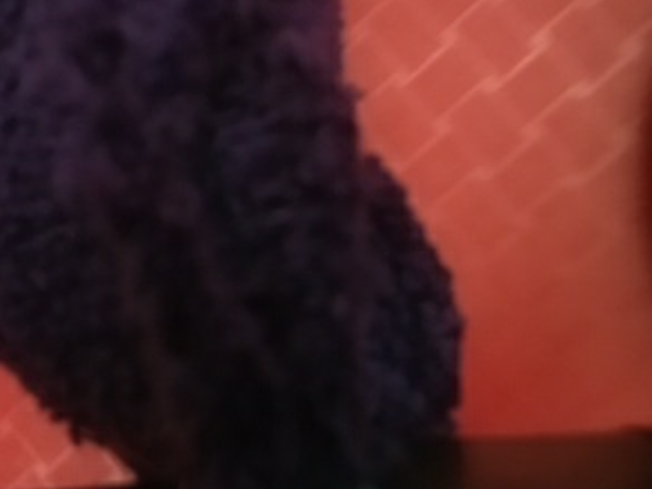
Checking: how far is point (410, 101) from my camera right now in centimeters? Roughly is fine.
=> 10 centimetres
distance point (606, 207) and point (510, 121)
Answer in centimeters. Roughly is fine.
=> 2 centimetres
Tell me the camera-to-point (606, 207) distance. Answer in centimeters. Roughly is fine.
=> 10 centimetres
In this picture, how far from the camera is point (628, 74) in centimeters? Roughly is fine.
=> 10 centimetres
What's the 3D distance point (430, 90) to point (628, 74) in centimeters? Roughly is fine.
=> 3 centimetres
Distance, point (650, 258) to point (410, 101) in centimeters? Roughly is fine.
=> 4 centimetres
